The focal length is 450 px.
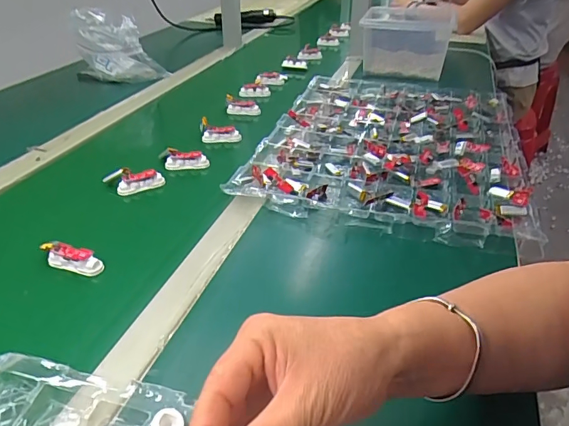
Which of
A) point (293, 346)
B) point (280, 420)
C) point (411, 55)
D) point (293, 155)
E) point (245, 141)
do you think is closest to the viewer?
point (280, 420)

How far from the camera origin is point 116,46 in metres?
0.853

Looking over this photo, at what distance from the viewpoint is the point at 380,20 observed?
954 mm

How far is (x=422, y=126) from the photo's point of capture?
2.462 ft

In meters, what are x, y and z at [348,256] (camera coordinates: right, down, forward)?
(0.075, 0.051, 0.530)

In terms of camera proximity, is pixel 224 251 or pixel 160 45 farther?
pixel 160 45

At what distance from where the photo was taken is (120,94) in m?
0.961

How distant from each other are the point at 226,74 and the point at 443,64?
19.74 inches

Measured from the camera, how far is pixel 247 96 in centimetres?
89.5

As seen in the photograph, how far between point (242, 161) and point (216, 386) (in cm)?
55.5

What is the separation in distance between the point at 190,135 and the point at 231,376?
92.2 centimetres

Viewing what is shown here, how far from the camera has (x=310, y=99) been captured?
0.837 metres

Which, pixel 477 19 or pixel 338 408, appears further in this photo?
pixel 477 19

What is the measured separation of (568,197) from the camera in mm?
2023

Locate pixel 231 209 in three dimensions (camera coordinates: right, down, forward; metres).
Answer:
(-0.063, -0.004, 0.536)

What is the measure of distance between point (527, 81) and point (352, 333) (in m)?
1.506

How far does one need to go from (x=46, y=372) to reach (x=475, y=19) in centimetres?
136.6

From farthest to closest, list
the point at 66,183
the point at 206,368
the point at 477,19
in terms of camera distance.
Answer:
the point at 477,19 > the point at 66,183 > the point at 206,368

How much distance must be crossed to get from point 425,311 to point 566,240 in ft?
6.198

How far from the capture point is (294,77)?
103.3 cm

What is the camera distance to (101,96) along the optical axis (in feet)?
3.070

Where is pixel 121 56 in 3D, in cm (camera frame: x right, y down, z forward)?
(-31.9, -30.6, 88.3)

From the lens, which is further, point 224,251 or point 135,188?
point 135,188
